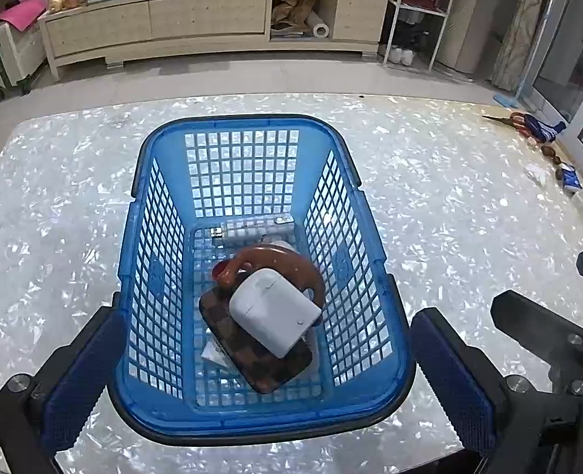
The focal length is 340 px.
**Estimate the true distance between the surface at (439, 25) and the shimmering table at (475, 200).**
1.68 m or so.

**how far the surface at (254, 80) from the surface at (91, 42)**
Around 0.88 m.

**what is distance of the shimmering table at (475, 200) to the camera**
It's 0.48 m away.

